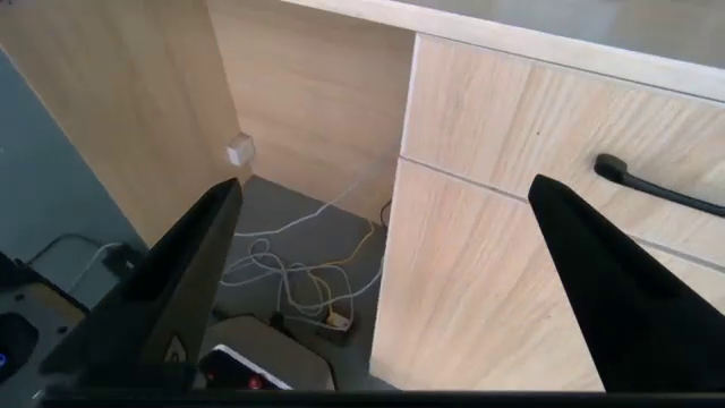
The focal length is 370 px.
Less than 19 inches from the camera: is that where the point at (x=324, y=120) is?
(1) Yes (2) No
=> 2
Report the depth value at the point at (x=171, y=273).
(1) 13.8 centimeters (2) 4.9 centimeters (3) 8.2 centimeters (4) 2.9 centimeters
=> 3
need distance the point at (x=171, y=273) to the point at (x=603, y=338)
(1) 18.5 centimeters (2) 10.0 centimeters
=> 2
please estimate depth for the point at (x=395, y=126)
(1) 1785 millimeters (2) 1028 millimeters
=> 2
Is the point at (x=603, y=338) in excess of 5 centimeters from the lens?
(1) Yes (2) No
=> 1
